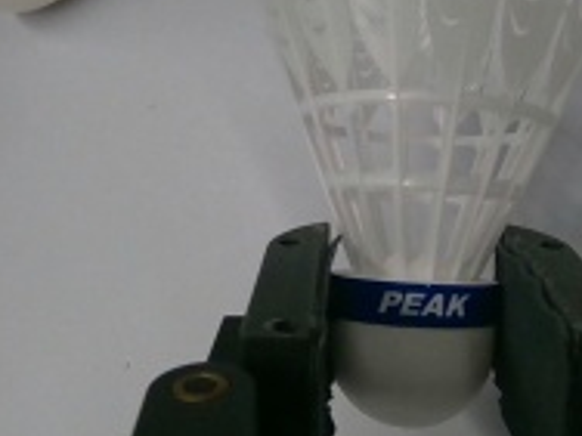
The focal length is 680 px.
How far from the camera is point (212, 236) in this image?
166 mm

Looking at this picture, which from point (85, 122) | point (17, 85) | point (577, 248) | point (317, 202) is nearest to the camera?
point (577, 248)

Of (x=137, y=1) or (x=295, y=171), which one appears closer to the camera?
(x=295, y=171)

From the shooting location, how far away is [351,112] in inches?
2.84

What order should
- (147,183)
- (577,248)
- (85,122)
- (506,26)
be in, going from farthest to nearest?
(85,122), (147,183), (577,248), (506,26)

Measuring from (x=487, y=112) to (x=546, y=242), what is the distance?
0.027 metres

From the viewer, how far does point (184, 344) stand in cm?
15.8

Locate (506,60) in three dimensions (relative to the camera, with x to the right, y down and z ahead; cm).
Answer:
(2.2, -1.6, 6.8)

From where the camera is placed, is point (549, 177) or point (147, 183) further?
point (147, 183)

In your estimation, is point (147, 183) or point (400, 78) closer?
point (400, 78)

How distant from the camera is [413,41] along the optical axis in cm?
6.8

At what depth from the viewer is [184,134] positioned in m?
0.184

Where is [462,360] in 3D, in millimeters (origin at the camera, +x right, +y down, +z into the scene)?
(20, 17, 77)

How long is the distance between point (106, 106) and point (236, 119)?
0.047 m

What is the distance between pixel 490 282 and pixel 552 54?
2.8 centimetres

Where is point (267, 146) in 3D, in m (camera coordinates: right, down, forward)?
(-0.005, -0.018, 0.169)

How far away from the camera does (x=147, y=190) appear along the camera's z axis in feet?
0.599

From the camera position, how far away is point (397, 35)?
6.8 centimetres

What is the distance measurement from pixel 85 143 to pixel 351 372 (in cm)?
14.4

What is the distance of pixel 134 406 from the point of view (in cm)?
15.8

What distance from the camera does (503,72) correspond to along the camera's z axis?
69 millimetres
